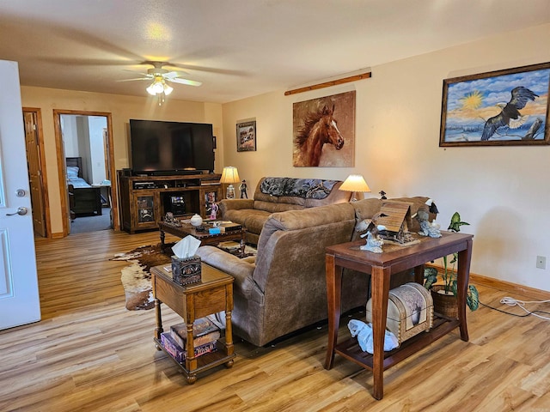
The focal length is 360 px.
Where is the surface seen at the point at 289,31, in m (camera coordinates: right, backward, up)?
(0.13, -3.27, 1.59)

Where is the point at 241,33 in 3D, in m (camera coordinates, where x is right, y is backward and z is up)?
(-0.31, -3.29, 1.58)

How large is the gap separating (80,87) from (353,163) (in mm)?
4515

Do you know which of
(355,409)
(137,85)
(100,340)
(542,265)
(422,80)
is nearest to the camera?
(355,409)

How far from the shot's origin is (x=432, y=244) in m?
2.20

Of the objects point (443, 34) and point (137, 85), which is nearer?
point (443, 34)

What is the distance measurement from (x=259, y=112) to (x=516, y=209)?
446 centimetres

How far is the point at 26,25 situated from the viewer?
302 cm

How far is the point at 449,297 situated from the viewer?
272cm

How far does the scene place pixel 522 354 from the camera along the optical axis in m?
2.35

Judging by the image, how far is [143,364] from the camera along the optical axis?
227 centimetres

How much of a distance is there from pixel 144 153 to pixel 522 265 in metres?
5.80

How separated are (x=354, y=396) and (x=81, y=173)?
996 centimetres

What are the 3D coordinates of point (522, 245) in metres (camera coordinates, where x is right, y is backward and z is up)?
(2.32, -3.38, -0.38)

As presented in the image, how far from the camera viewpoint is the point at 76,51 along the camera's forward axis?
3.80 m

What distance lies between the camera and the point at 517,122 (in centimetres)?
329

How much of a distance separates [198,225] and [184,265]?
2.32m

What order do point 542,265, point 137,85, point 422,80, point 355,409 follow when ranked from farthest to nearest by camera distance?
point 137,85 > point 422,80 > point 542,265 > point 355,409

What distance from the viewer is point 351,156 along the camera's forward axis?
495cm

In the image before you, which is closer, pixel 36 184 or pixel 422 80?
pixel 422 80

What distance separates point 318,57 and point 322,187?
170 cm

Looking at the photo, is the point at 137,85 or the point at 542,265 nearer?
the point at 542,265

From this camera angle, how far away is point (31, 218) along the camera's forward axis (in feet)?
9.41
